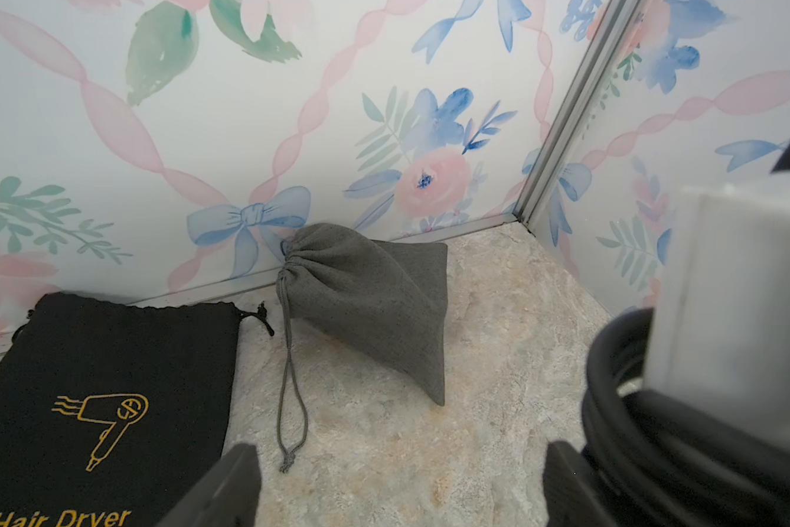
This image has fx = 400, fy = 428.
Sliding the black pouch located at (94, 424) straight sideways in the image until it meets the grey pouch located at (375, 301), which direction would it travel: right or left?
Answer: right
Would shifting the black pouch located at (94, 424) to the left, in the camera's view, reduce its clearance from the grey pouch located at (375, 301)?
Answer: no
